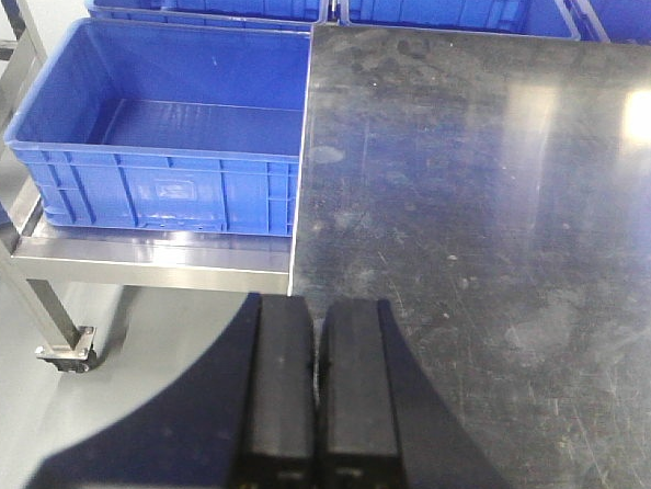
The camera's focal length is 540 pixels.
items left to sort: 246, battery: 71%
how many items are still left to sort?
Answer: 246 items
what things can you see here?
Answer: there are some blue plastic bins, a metal rack with a caster, a shiny dark tabletop, a grey floor and dark gripper fingers.
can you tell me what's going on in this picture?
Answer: a dark gripper is pointing over the edge of a scuffed, shiny tabletop, with an empty blue plastic bin on a metal rack to the left and more blue bins at the back.
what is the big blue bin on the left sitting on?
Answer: it's sitting on a metal rack or cart next to the dark tabletop.
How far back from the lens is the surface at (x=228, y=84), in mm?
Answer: approx. 969 millimetres
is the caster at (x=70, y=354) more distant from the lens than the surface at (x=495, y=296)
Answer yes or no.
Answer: yes
